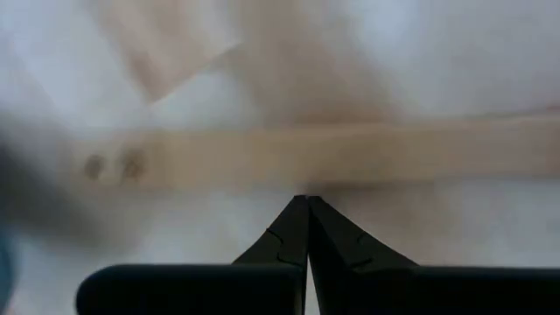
Q: Is point [64, 100] or is point [294, 245] the farther one from the camera?
A: It would be point [64, 100].
Q: Measure how far point [64, 100] and point [294, 245] are from each other.
A: The distance is about 4.8 inches.
Q: Tell me the distance between the camera and point [192, 29].
A: I'd say 4.2 inches.
